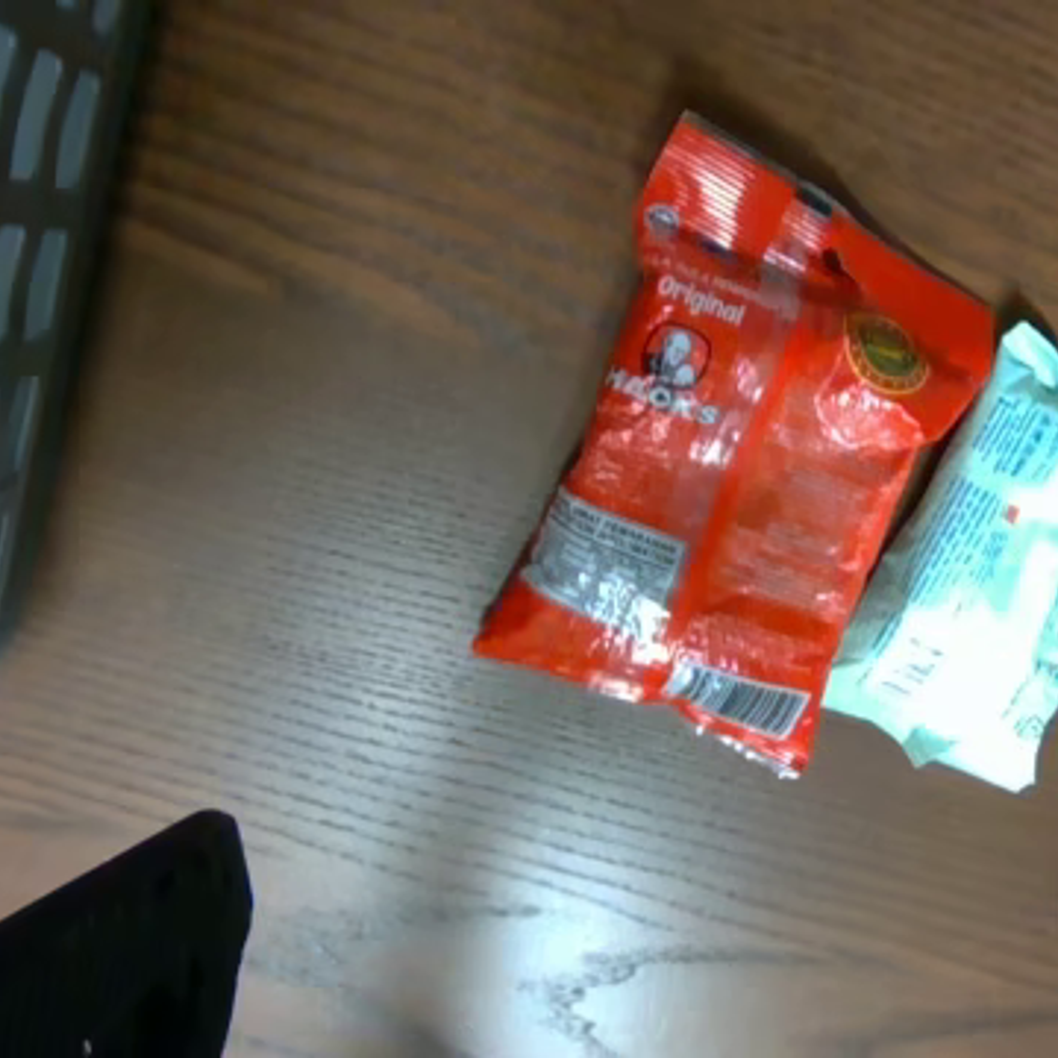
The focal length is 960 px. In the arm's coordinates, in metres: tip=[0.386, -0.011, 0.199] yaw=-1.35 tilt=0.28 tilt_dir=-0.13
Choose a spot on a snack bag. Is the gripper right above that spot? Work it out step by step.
Snack bag: pixel (803, 351)
Where the gripper would land: (582, 529)
Offset right in the image ≈ 0.058 m
Offset up in the image ≈ 0.049 m
Image right, in the arm's axes = (cos(yaw), sin(yaw)) = (cos(-1.35), sin(-1.35)) = (0.219, -0.976)
Image up, in the arm's axes = (-sin(yaw), cos(yaw)) = (0.976, 0.219)
Move = offset right * image right + offset up * image up = 0.058 * (0.219, -0.976) + 0.049 * (0.976, 0.219) = (0.061, -0.046) m
Target = tip + move = (0.386, -0.011) + (0.061, -0.046) = (0.447, -0.057) m
Length of the move = sqrt(0.061^2 + (-0.046)^2) = 0.076 m
Lined up (within 0.02 m)? 0.076 >= 0.02, so no
